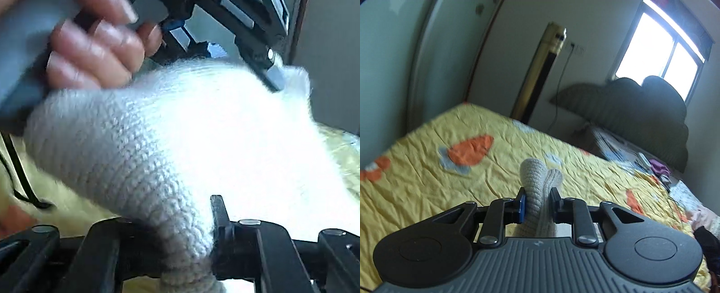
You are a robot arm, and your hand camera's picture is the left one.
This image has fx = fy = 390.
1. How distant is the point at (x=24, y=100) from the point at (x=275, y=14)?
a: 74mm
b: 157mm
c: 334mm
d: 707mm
b
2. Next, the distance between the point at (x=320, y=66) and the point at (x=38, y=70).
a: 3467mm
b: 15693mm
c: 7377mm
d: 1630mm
d
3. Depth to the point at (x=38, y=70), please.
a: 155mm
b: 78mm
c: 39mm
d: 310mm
a
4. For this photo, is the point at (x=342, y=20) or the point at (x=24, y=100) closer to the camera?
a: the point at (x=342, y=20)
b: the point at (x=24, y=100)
b
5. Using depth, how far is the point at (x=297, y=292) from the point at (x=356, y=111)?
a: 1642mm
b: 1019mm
a
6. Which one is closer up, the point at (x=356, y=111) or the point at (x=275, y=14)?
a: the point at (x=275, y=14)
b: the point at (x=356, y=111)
a
